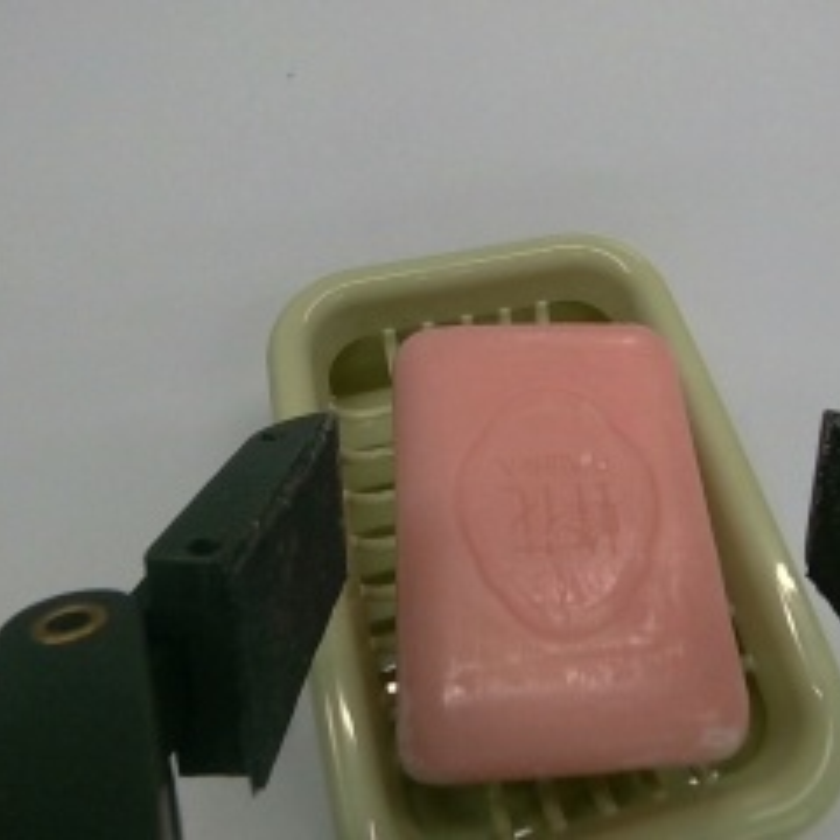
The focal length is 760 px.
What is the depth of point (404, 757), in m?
0.106
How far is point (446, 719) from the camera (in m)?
0.103
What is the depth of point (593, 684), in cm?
10.4
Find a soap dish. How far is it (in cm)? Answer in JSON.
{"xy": [561, 278], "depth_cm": 16.7}
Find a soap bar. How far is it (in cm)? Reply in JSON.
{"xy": [572, 677], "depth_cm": 10.4}
